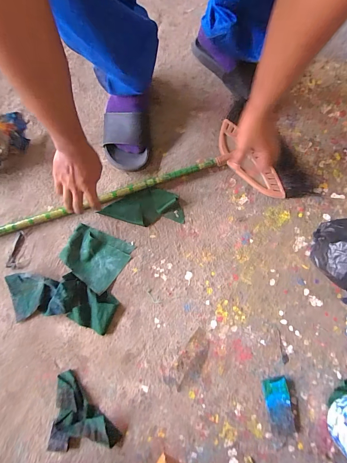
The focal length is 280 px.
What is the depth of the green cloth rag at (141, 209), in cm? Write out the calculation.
Endpoints: (98, 212), (180, 204)
Actual span ≈ 19.4 cm
Span in the image = √((180 - 98)² + (212 - 204)²) = 82 px
Distance = focal length · actual span / span in the image = 280 · 19.4 / 82 = 66.2 cm
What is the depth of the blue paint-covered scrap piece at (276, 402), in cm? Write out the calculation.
Endpoints: (273, 377), (284, 435)
Actual span ≈ 11.8 cm
Span in the image = √((284 - 273)² + (435 - 377)²) = 59 px
Distance = focal length · actual span / span in the image = 280 · 11.8 / 59 = 56.0 cm
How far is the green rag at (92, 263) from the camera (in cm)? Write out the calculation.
Endpoints: (71, 235), (120, 273)
Actual span ≈ 14.3 cm
Span in the image = √((120 - 71)² + (273 - 235)²) = 62 px
Distance = focal length · actual span / span in the image = 280 · 14.3 / 62 = 64.6 cm
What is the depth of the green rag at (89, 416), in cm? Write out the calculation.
Endpoints: (67, 370), (67, 451)
Actual span ≈ 16.5 cm
Span in the image = 451 - 370 = 81 px
Distance = focal length · actual span / span in the image = 280 · 16.5 / 81 = 57.0 cm
